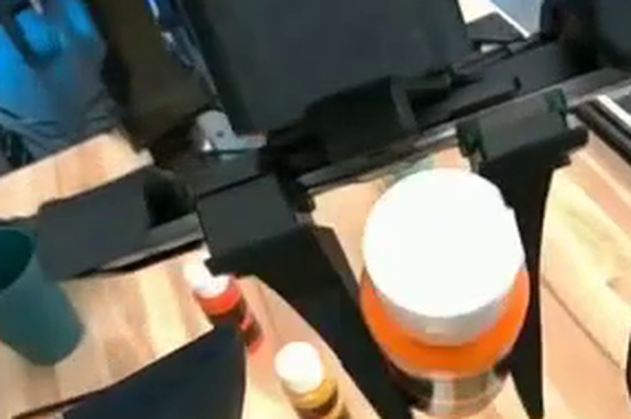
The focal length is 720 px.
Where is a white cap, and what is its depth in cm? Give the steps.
Location: (442, 243)
Endpoints: (402, 179), (486, 326)
Span in pixels = sqrt((486 - 402)**2 + (326 - 179)**2) = 169 px
Real span ~ 2.9 cm
Depth = focal length * real span / span in pixels = 720 * 2.9 / 169 = 12.4 cm
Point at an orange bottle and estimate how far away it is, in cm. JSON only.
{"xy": [446, 287], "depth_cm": 12.0}
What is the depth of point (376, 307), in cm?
13.3
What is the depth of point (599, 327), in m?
0.555
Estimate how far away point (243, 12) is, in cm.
12.4
